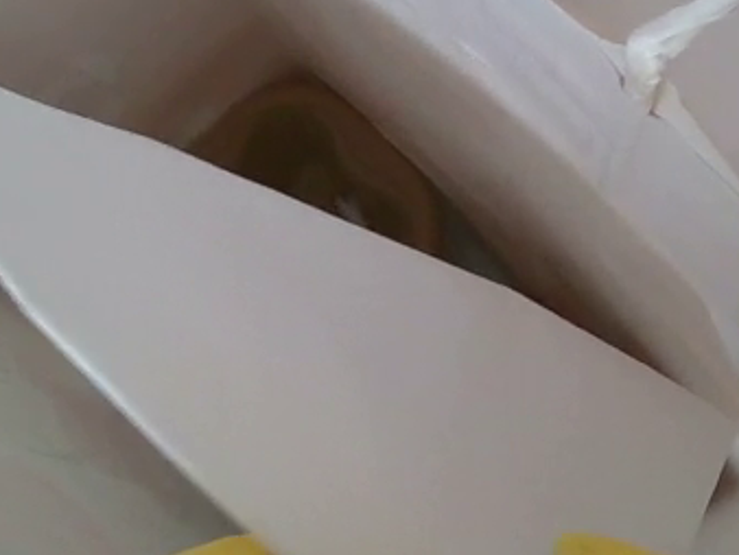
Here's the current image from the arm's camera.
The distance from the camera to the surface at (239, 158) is thirty-four centimetres.
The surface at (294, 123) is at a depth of thirty-four centimetres.
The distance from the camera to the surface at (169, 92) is thirty centimetres.
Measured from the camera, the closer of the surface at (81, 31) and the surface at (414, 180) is the surface at (81, 31).
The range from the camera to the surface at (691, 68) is thirty-three centimetres.
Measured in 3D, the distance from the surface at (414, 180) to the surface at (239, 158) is seven centimetres.
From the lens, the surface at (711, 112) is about thirty-three centimetres away.
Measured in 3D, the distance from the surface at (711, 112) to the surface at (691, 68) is two centimetres.
